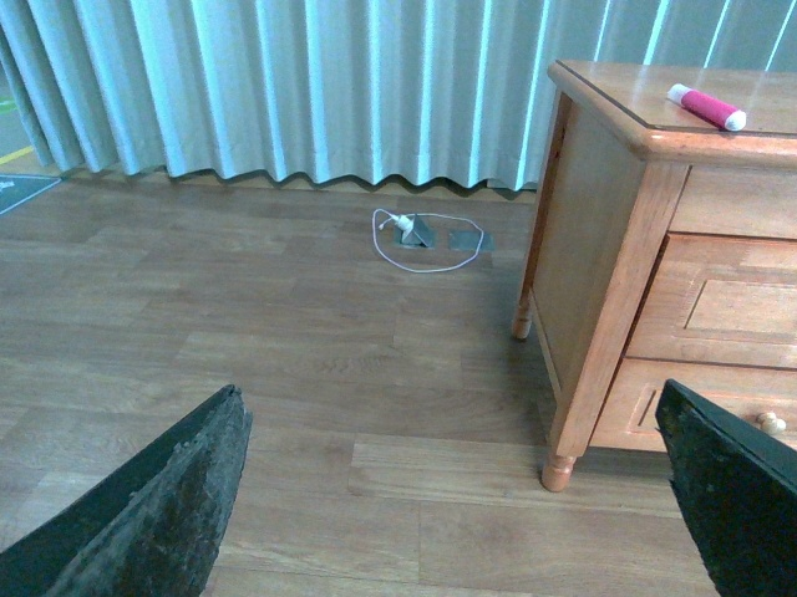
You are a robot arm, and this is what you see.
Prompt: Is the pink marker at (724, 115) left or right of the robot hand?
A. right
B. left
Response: A

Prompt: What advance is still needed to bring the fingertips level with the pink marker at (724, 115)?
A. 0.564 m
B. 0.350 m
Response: B

